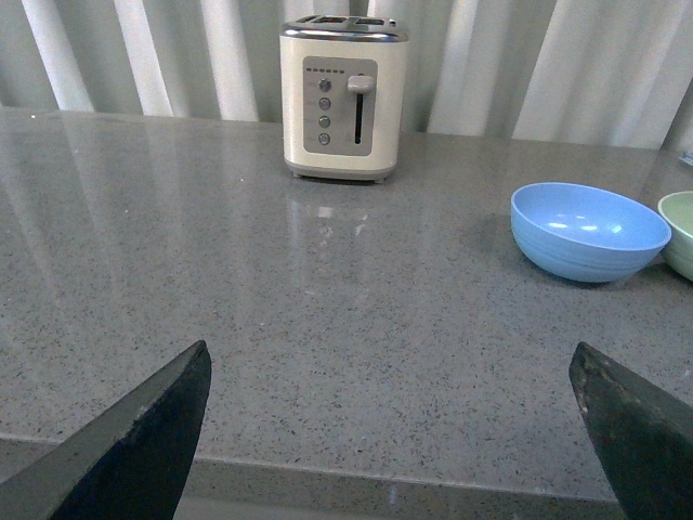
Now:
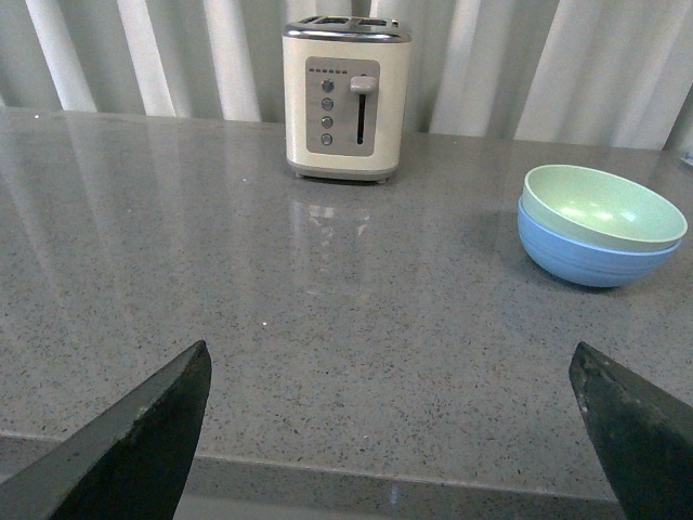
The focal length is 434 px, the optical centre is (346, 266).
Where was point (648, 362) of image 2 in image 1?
[646, 361]
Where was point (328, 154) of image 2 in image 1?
[326, 154]
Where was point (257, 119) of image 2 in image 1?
[254, 119]
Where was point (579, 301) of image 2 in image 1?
[578, 301]
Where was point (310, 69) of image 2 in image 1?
[307, 69]
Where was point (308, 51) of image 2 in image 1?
[305, 50]
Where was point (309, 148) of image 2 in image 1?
[306, 148]
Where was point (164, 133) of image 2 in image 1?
[161, 133]
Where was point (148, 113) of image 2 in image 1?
[146, 113]
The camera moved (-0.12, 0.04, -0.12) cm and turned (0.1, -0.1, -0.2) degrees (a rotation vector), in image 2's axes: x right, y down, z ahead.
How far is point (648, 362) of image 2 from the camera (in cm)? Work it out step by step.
In image 1: (646, 361)
Lens distortion: small
Corrected for the turn = (646, 361) rotated by (-0.1, 0.1, 0.2) degrees = (647, 363)
Disparity in x = 647 - 648 = -1 px, too small to triangulate
Depth by eye ≈ 31.0 cm
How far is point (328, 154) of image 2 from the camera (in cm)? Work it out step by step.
In image 1: (326, 154)
Lens distortion: small
Corrected for the turn = (326, 154) rotated by (-0.1, 0.1, 0.2) degrees = (327, 155)
Disparity in x = 327 - 328 = -1 px, too small to triangulate
Depth by eye ≈ 54.1 cm
